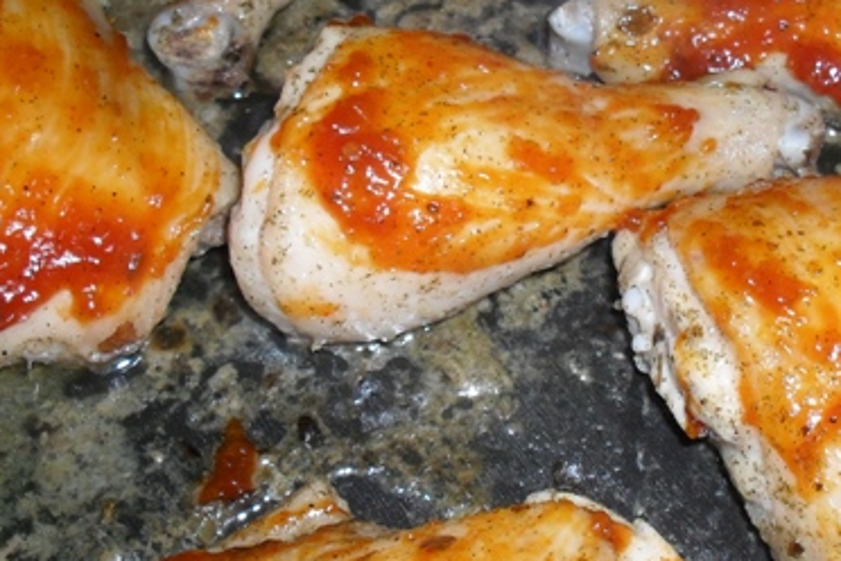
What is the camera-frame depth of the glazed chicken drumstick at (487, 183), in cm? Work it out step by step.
Edges: (281, 90), (807, 161)
Real span across the view ≈ 12.0 cm
Apparent span = √((807 − 281)² + (161 − 90)²) = 531 px
Focal length ≈ 1460 px
Depth = focal length × real span ÷ apparent span = 1460 × 12.0 ÷ 531 = 33.0 cm
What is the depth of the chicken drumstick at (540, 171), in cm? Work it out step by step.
Edges: (276, 103), (805, 164)
Real span across the view ≈ 12.0 cm
Apparent span = √((805 − 276)² + (164 − 103)²) = 533 px
Depth = focal length × real span ÷ apparent span = 1460 × 12.0 ÷ 533 = 32.9 cm
